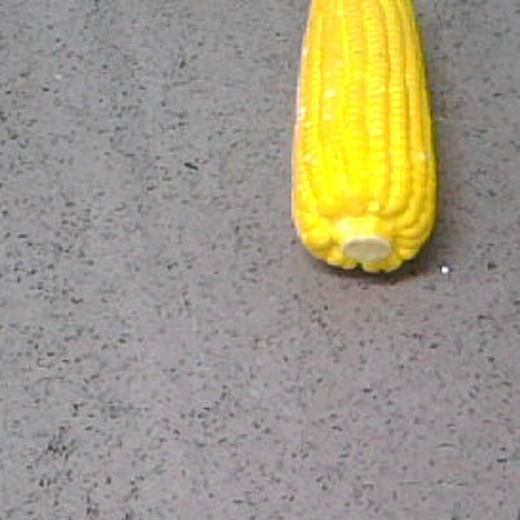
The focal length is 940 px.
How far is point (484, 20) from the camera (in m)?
0.430
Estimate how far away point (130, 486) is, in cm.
29.8
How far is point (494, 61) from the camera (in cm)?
41.4
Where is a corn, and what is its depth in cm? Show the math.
Position in the image: (364, 105)
Endpoints: (296, 102), (431, 102)
Span in pixels = 431 - 296 = 135 px
Actual span ≈ 5.0 cm
Distance from the camera = focal length · actual span / span in pixels = 940 · 5.0 / 135 = 34.8 cm
